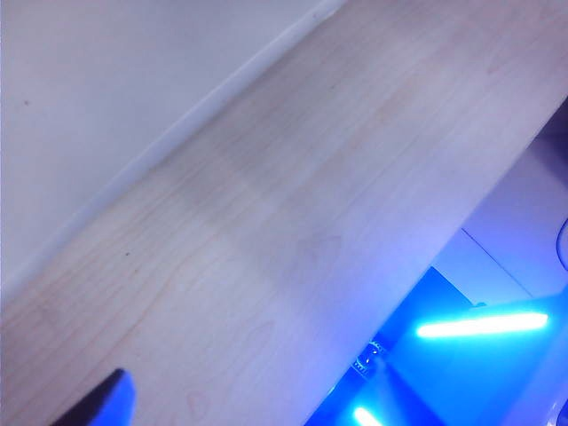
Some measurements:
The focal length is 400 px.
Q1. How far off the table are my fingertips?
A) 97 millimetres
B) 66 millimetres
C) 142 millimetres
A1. C)

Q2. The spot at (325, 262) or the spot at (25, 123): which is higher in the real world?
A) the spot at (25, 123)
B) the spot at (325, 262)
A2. A)

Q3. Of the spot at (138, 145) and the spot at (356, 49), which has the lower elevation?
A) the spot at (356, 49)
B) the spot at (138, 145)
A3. A)

